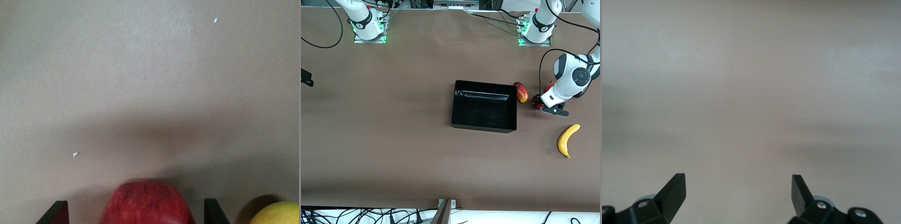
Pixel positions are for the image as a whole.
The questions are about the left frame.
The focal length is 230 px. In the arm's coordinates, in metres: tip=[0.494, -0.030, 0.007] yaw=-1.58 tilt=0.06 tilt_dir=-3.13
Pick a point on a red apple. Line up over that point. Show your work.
Red apple: at (145, 219)
Going straight down, the gripper lands at: (137, 204)
Error right in the picture ≈ 0.006 m
Error up in the picture ≈ 0.012 m (measured in the arm's xy plane; from this camera angle, the point appears below the landing spot)
Picture right, in the arm's axes = (cos(yaw), sin(yaw)) = (cos(-1.58), sin(-1.58)) = (-0.009, -1.000)
Picture up, in the arm's axes = (-sin(yaw), cos(yaw)) = (1.000, -0.009)
Move = error right × picture right + error up × picture up = 0.006 × (-0.009, -1.000) + 0.012 × (1.000, -0.009) = (0.012, -0.006) m
Goal = tip + move = (0.494, -0.030) + (0.012, -0.006) = (0.506, -0.036) m
Distance to move = √(0.012² + (-0.006)²) = 0.013 m
Lined up before the move (within 0.02 m)? 0.013 < 0.02, so yes
